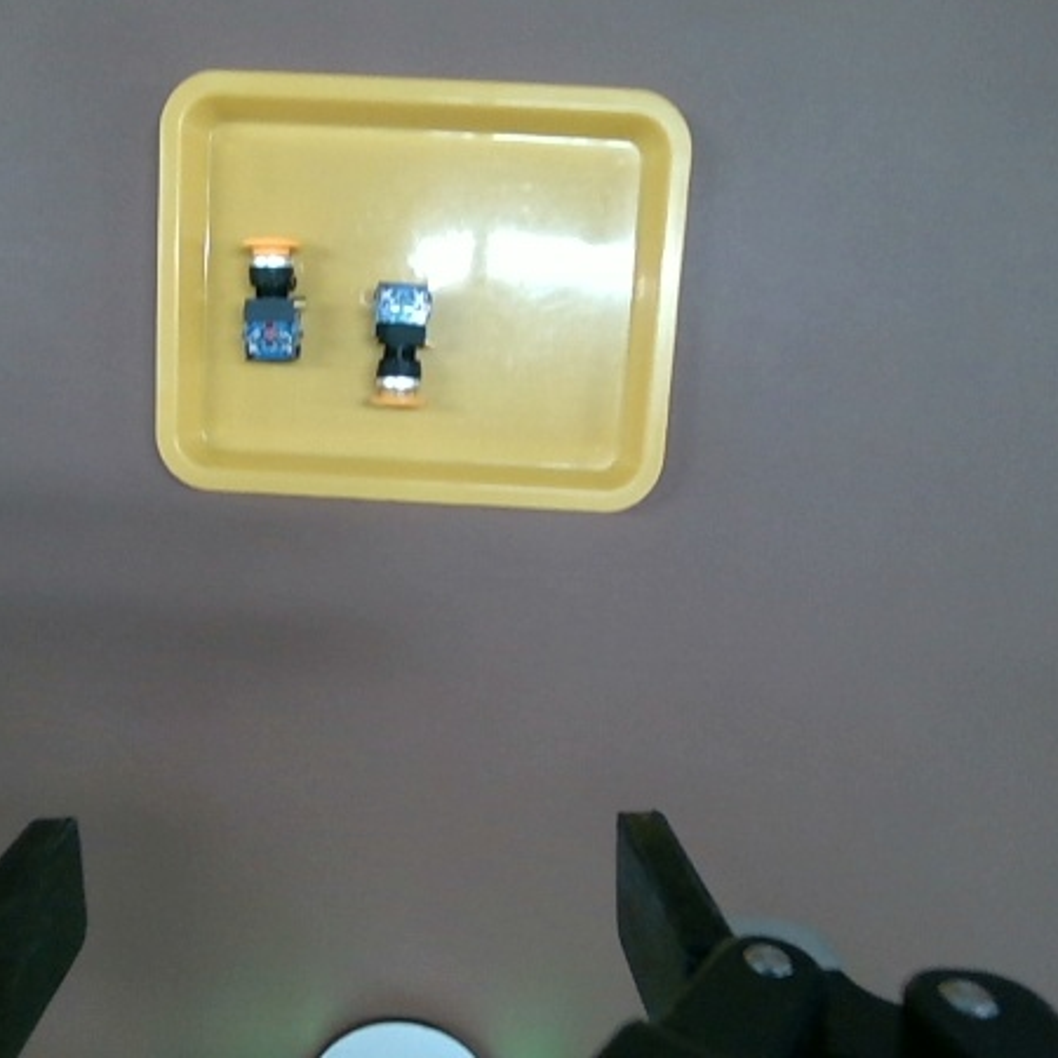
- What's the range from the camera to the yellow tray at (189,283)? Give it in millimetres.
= 596
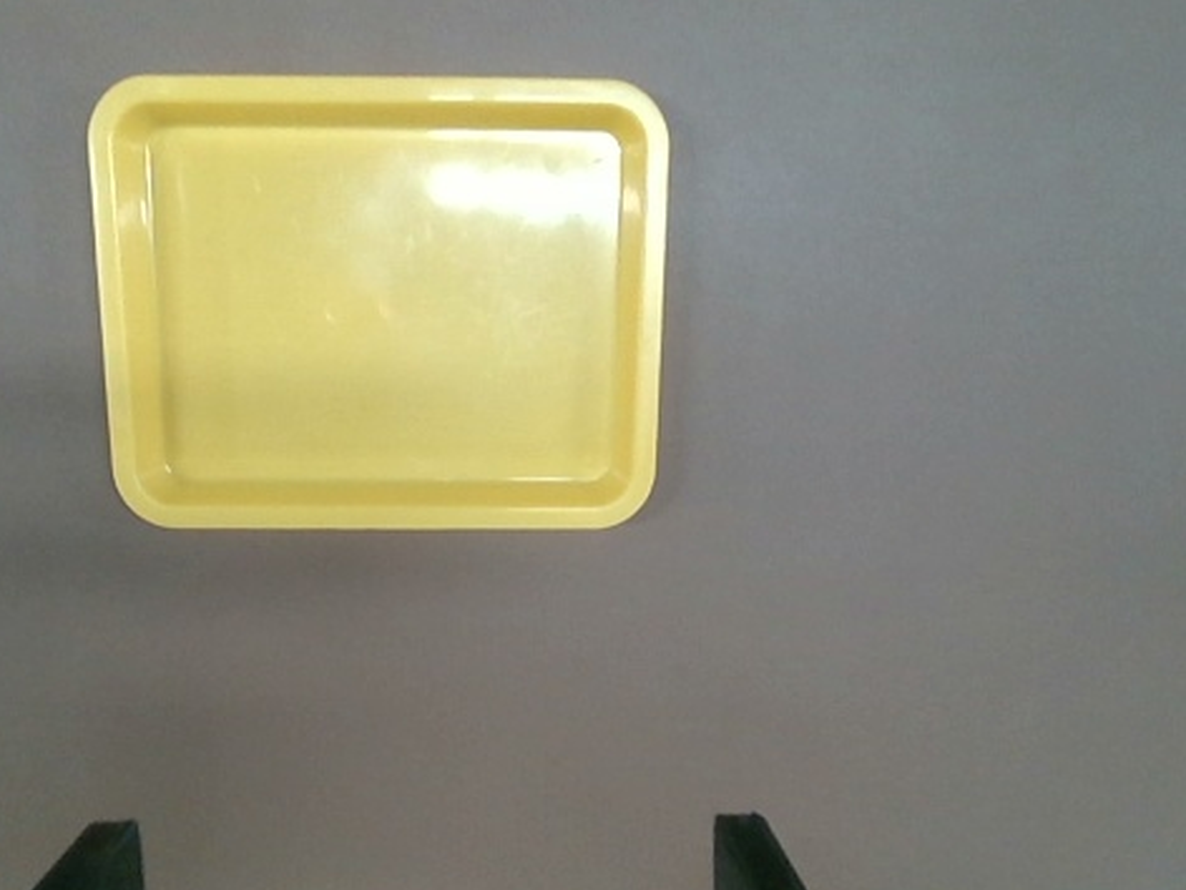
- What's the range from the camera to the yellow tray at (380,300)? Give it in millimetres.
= 601
